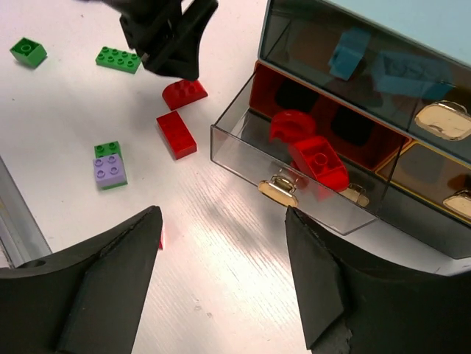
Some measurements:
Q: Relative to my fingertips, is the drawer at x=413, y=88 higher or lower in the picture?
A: higher
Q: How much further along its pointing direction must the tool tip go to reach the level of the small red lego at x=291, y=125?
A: 15.8 centimeters
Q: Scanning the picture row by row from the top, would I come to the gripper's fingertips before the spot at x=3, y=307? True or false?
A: true
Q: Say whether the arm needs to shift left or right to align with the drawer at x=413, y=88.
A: right
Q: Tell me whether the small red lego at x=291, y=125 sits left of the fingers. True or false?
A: false
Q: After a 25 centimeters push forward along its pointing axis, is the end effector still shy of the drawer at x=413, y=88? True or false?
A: false
